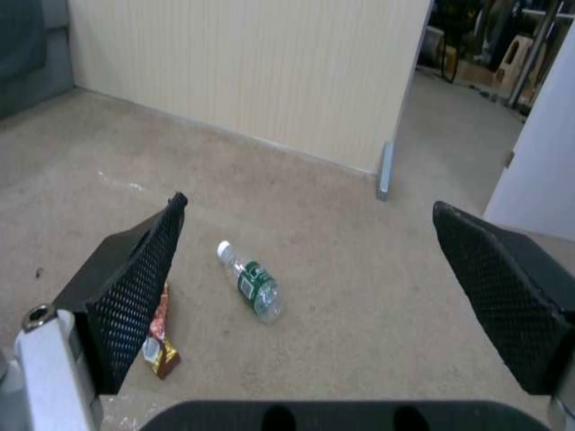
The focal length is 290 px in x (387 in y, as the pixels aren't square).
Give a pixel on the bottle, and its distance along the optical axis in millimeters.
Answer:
(254, 287), 553 millimeters

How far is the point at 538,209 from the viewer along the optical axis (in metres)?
1.003

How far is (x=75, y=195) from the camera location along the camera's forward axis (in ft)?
2.378

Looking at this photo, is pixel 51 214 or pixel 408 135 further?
pixel 408 135

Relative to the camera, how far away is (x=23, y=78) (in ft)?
3.046

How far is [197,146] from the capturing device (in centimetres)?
102.0

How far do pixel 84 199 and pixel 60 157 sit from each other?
0.196 meters

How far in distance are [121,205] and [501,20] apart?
476.5 centimetres

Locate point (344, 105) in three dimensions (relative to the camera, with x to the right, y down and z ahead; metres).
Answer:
(0.194, -0.295, 1.039)

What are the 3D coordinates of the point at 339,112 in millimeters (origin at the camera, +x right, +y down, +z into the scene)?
(181, -279, 1050)

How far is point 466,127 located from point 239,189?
1.669 m

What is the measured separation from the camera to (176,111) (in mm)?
1137

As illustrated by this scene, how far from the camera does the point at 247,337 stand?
0.542 meters

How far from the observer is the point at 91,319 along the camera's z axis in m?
0.069

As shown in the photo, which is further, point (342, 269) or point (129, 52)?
point (129, 52)

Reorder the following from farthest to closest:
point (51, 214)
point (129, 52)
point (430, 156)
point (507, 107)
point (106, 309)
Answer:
point (507, 107)
point (430, 156)
point (129, 52)
point (51, 214)
point (106, 309)

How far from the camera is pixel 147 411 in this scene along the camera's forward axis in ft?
1.397

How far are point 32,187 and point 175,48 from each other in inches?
22.18
